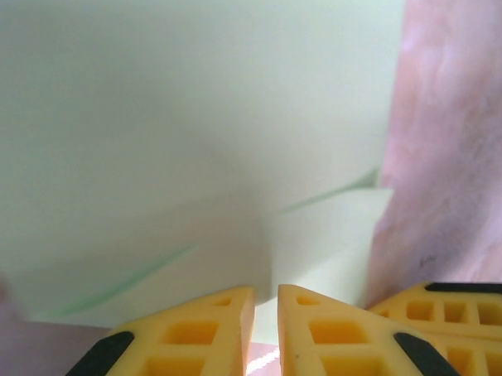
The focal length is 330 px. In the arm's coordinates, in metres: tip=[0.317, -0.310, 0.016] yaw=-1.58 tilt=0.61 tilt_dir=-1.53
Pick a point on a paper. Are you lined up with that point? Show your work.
Paper: at (194, 125)
Going straight down, the gripper lands at: (261, 297)
Gap right in the image ≈ -0.015 m
Gap up in the image ≈ 0.054 m
Image right, in the arm's axes = (cos(yaw), sin(yaw)) = (cos(-1.58), sin(-1.58)) = (-0.009, -1.000)
Image up, in the arm's axes = (-sin(yaw), cos(yaw)) = (1.000, -0.009)
Move = gap right × image right + gap up × image up = -0.015 × (-0.009, -1.000) + 0.054 × (1.000, -0.009) = (0.054, 0.015) m
Target = tip + move = (0.317, -0.310) + (0.054, 0.015) = (0.371, -0.295) m
Distance to move = √(0.054² + 0.015²) = 0.056 m
Lined up (within 0.02 m)? 0.056 ≥ 0.02, so no
